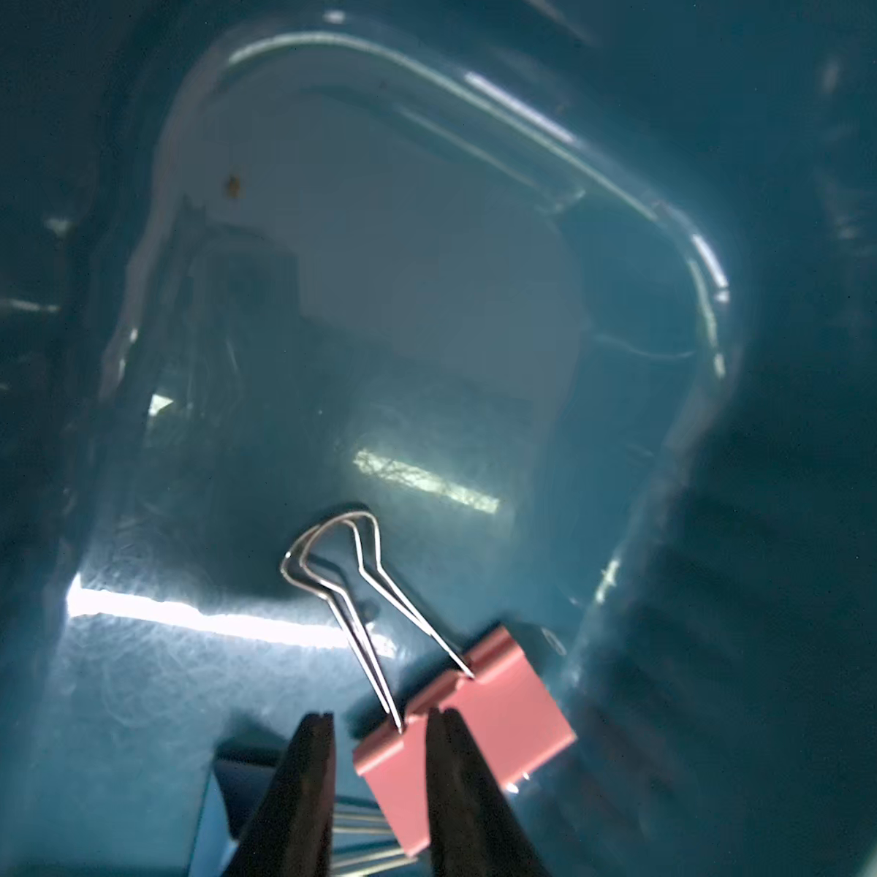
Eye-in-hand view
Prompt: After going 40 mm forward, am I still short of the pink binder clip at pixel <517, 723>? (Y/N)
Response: N

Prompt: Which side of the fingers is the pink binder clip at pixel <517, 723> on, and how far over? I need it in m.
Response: right by 0.034 m

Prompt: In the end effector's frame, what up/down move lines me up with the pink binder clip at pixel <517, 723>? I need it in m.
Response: down by 0.023 m

